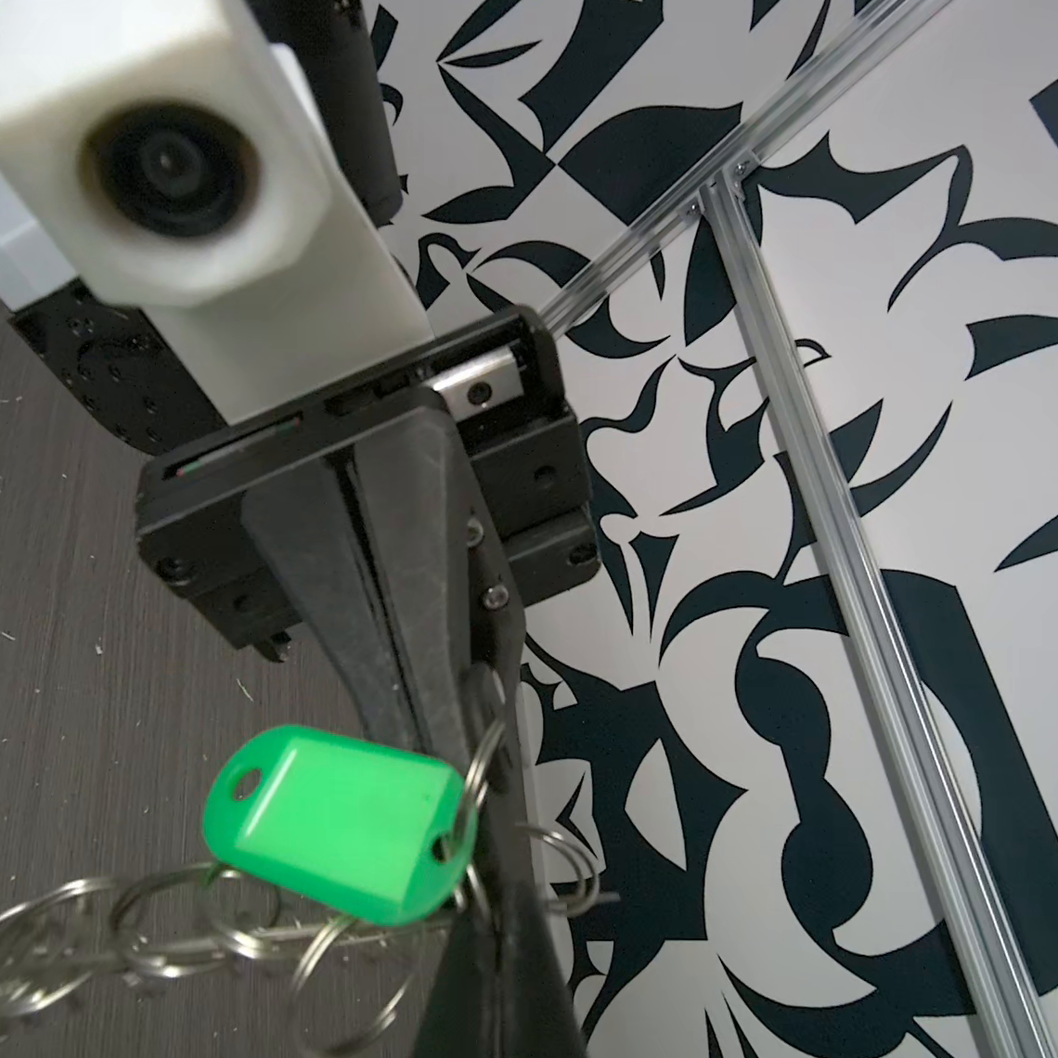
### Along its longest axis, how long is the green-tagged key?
0.039 meters

